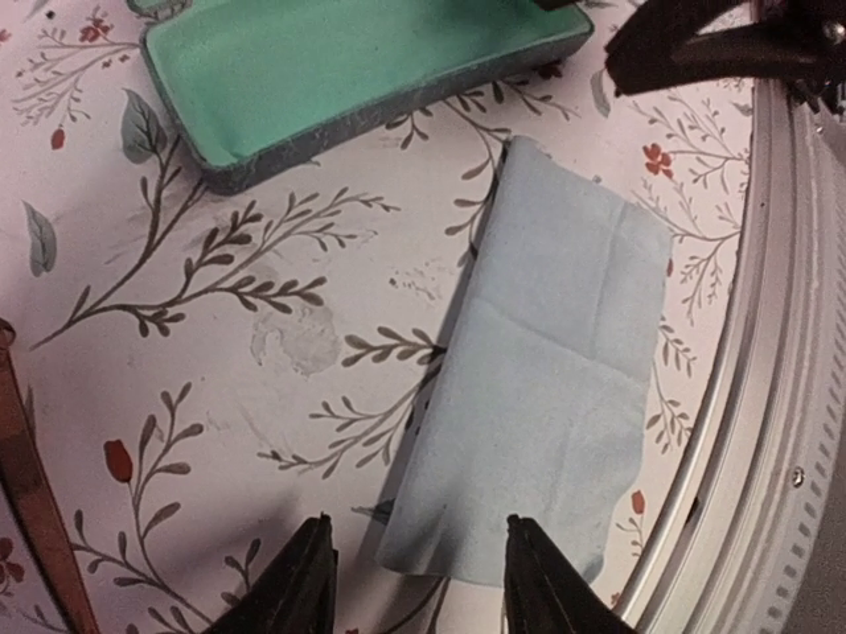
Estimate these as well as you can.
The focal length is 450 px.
1. Along the gripper's forward direction, how far do the fingertips have left to the pale blue cloth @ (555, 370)? In meters, please.
0.05 m
2. Tool frame: the open case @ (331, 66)'s up/down offset from the tool axis? In meters, please.
0.10 m up
3. What lateral offset separates the open case from the gripper's fingertips? In meters, please.
0.03 m left
4. Find the gripper displacement, left-right and up-down in the camera view, that aligns it with the pale blue cloth. In meters, please.
0.04 m right; 0.01 m up
5. how far forward must the claw go to be level with the open case
In meters, please.
0.09 m
